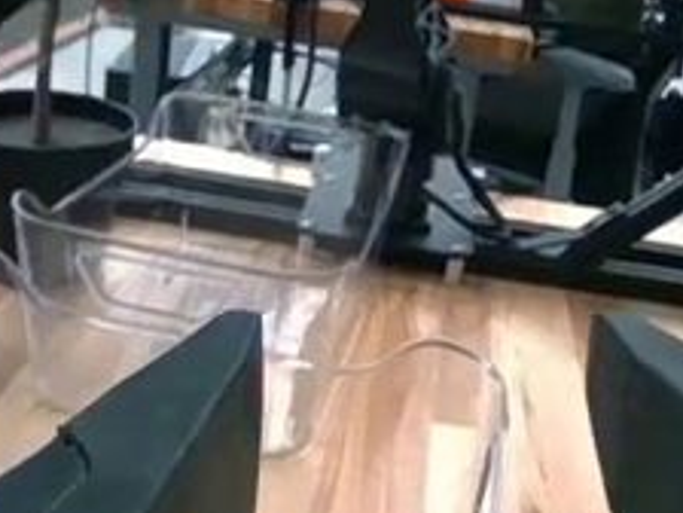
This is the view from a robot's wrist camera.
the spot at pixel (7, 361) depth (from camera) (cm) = 55.3
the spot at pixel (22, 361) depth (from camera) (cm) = 55.8
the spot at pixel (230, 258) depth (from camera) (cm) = 71.0
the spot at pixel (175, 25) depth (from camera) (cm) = 189.7
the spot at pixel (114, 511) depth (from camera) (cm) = 6.4
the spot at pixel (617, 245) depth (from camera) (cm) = 72.6
